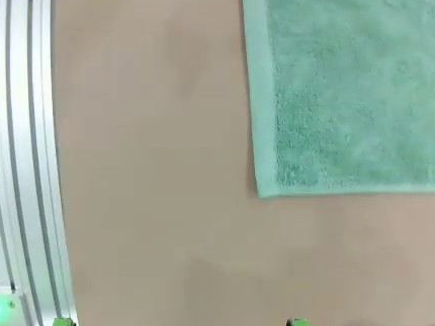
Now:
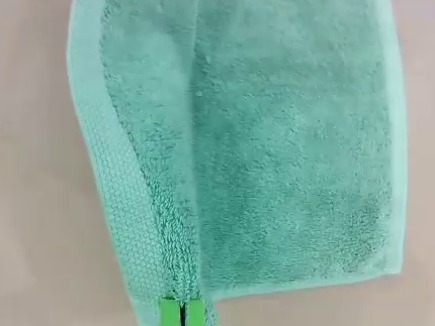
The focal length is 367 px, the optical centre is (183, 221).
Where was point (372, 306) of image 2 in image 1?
out of view
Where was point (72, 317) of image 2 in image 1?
[289, 212]
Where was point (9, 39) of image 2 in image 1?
out of view
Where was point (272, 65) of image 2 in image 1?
out of view
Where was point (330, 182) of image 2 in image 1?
out of view
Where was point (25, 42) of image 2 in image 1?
out of view
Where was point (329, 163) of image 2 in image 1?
out of view
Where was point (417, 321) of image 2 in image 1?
out of view
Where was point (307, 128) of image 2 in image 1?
out of view
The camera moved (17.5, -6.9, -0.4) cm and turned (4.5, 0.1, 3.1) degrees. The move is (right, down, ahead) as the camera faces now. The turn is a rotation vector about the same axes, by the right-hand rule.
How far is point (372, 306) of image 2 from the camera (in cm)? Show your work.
Match in image 1: out of view, so can't triangulate
Depth ≈ 29.1 cm
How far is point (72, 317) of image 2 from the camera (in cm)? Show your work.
Match in image 1: (289, 212)
Lens distortion: too large to triangulate
Depth ≈ 28.7 cm
